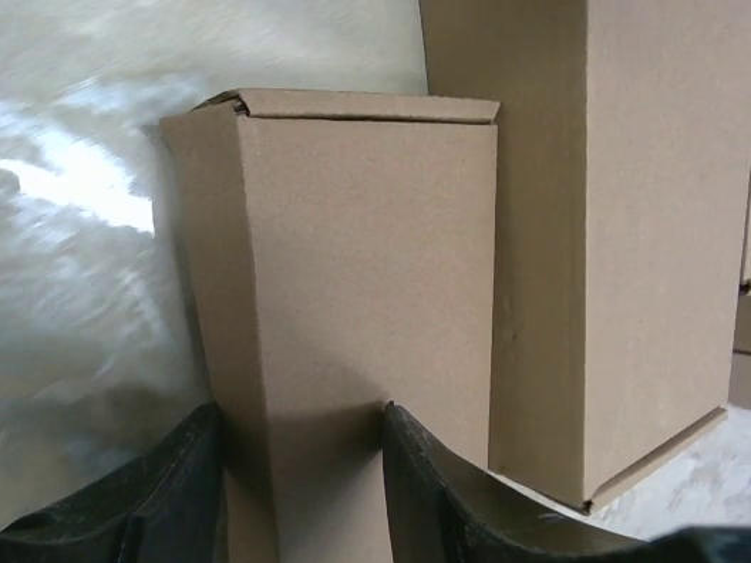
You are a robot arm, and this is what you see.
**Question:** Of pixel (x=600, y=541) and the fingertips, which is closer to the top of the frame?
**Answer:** The fingertips are nearer the top of the frame than pixel (x=600, y=541).

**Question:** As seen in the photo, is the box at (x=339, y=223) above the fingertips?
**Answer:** Yes.

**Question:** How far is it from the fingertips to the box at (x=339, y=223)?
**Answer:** My estimate: 5 cm.

